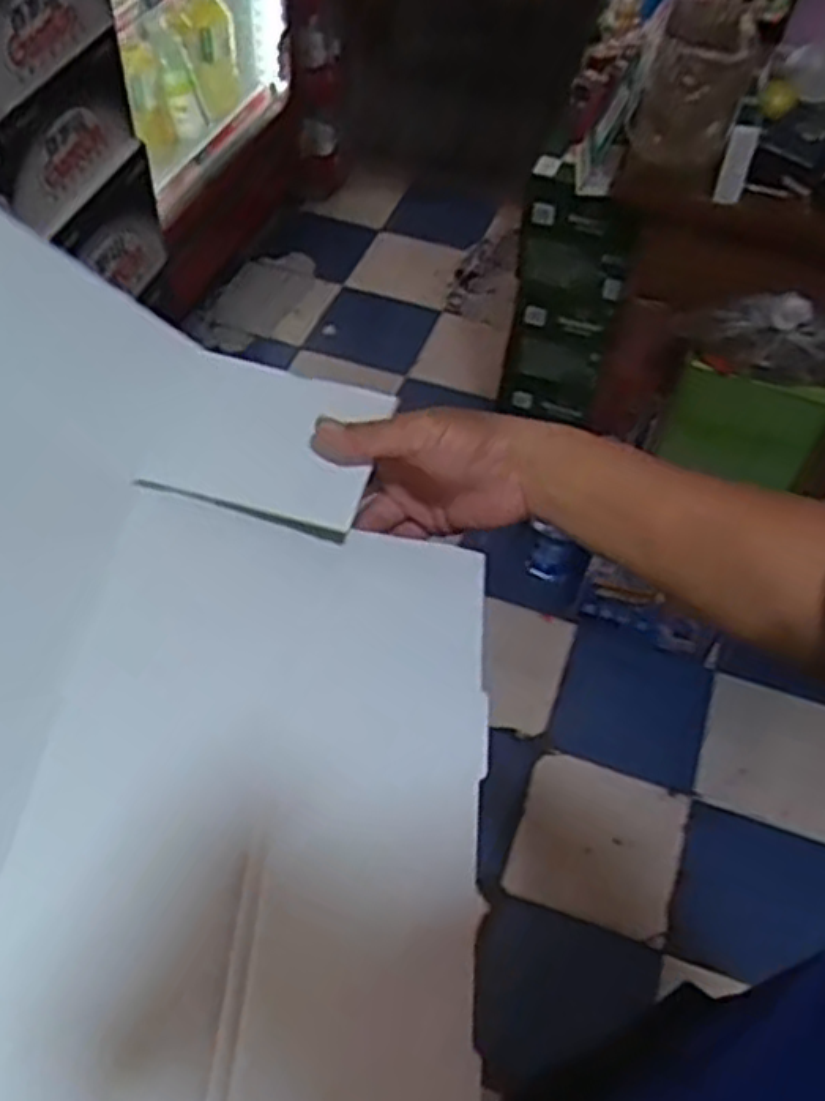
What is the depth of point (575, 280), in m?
1.43
